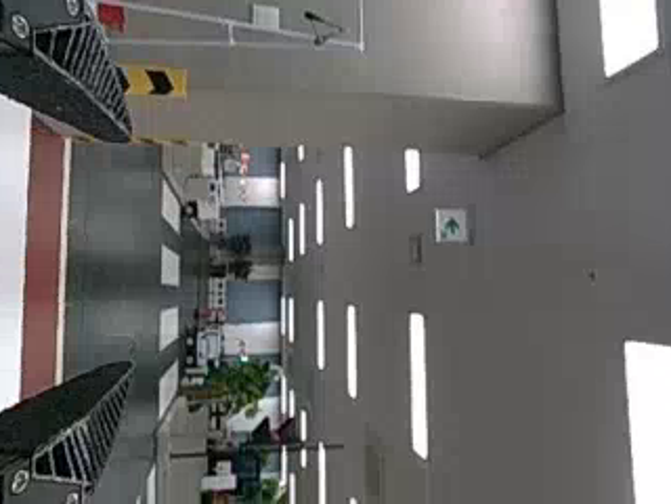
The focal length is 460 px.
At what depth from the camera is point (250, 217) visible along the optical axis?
584.91 inches

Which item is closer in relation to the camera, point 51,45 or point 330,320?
point 51,45

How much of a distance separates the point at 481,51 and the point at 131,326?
13.173 ft

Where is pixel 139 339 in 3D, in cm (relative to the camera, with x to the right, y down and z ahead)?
(-217.1, 96.3, 491.3)

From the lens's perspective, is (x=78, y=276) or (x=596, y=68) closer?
(x=596, y=68)

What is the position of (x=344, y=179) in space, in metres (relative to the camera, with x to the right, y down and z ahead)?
(0.139, -1.160, 7.326)

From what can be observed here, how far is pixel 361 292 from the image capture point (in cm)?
620.2

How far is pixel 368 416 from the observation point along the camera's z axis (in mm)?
5872

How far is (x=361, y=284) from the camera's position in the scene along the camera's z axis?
6.203 m

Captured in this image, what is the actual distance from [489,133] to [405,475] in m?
3.488

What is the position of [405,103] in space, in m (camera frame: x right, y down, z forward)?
(0.352, -0.749, 2.321)

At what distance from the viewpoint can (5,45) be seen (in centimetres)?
15.8

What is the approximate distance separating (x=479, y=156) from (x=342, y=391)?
5026 millimetres

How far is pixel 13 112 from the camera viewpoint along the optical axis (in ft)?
1.479

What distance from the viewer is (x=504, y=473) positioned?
2.928 metres

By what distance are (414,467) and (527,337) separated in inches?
90.30

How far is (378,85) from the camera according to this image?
221.1cm

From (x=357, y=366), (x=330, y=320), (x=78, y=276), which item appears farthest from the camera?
(x=330, y=320)

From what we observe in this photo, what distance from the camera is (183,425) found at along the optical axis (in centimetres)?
770.2

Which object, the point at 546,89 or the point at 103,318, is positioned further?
the point at 103,318

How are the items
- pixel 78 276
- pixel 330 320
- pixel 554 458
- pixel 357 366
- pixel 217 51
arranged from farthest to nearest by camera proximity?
1. pixel 330 320
2. pixel 357 366
3. pixel 78 276
4. pixel 554 458
5. pixel 217 51

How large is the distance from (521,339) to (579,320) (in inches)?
20.01

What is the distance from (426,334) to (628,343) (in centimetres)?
217.3
